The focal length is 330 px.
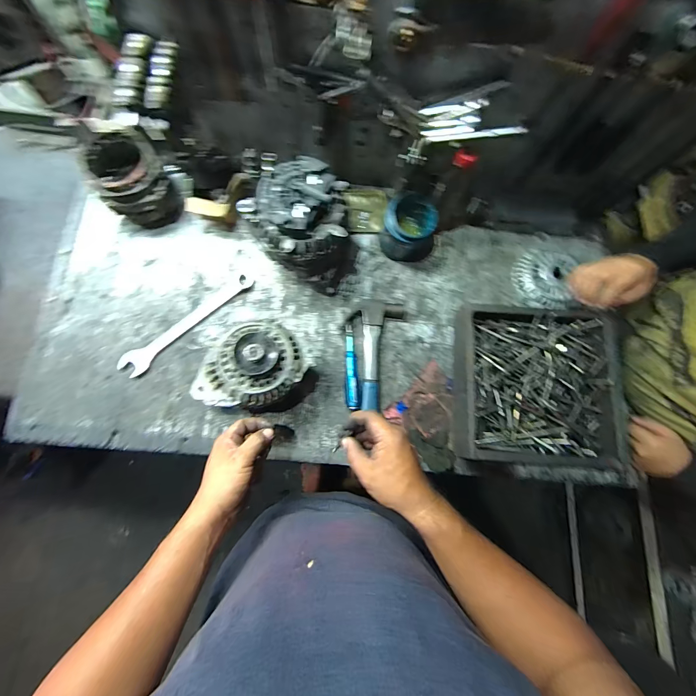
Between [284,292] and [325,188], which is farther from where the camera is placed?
[284,292]

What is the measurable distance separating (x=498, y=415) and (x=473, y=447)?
0.075 m

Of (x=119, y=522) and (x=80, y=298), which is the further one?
(x=119, y=522)

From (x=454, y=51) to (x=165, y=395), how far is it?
27.58 inches

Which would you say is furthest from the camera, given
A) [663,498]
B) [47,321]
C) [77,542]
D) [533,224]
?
[77,542]

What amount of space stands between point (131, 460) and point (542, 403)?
155.4cm

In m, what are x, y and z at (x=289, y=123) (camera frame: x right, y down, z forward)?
(-0.102, -0.394, 0.588)

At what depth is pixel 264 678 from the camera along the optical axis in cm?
22.4

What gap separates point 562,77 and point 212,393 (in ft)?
2.181

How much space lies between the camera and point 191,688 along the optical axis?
0.221 m

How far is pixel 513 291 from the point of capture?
26.96 inches

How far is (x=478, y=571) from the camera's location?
14.75 inches

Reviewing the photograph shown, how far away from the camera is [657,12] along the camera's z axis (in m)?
0.419

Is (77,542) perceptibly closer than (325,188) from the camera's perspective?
No

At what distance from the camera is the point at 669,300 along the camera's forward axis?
1.919ft

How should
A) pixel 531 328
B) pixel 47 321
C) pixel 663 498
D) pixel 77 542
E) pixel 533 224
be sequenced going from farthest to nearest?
pixel 77 542
pixel 663 498
pixel 533 224
pixel 47 321
pixel 531 328

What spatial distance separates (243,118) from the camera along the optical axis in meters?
0.601

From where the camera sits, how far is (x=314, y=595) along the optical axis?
11.69 inches

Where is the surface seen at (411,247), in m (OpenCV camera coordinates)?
(0.126, -0.199, 0.660)

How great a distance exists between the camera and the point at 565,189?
67.1 cm

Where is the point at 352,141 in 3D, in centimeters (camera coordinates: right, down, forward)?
(0.9, -38.6, 62.5)

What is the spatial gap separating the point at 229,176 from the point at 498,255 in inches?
22.04

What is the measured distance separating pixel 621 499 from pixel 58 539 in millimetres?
2079
